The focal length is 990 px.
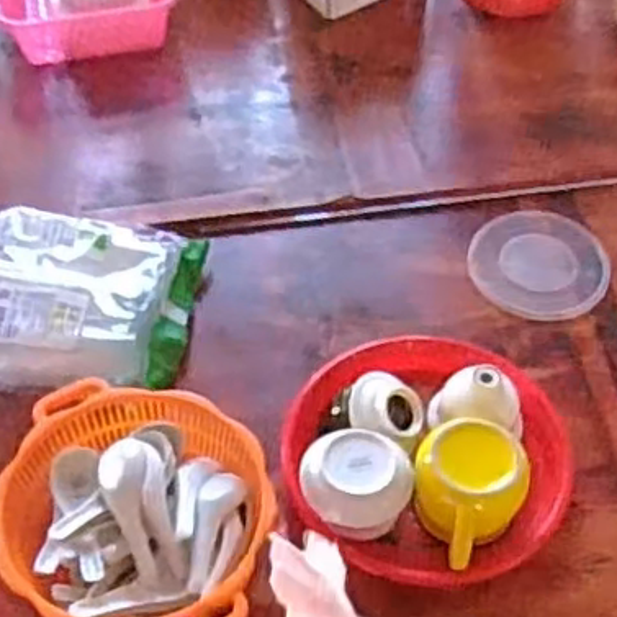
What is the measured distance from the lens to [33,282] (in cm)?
93.4

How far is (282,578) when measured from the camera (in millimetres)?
354

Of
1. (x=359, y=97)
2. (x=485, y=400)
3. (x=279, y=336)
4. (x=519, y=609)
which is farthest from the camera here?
(x=359, y=97)

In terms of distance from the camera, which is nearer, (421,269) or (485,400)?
(485,400)

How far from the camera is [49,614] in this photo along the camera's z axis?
0.724 metres

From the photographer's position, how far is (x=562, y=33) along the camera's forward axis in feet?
4.247

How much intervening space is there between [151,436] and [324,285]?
290mm

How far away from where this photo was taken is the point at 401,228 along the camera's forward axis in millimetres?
1073

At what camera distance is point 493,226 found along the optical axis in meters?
1.063

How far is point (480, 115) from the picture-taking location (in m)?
1.198

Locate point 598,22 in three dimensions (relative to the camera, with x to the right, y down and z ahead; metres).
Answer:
(0.373, -0.364, 1.312)

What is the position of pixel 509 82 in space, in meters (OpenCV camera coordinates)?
(0.245, -0.271, 1.235)

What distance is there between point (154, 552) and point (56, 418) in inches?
5.68

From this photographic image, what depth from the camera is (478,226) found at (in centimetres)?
106.7

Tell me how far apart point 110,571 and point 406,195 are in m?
0.535

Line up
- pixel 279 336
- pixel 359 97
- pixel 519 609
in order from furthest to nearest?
pixel 359 97 → pixel 279 336 → pixel 519 609

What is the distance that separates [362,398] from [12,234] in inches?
15.11

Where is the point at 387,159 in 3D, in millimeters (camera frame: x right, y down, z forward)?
(88, -164, 1131)

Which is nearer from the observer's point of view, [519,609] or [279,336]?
[519,609]

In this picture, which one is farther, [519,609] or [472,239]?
[472,239]

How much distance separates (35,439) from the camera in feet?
2.649

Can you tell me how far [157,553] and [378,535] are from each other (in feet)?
0.624

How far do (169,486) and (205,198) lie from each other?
0.386 meters
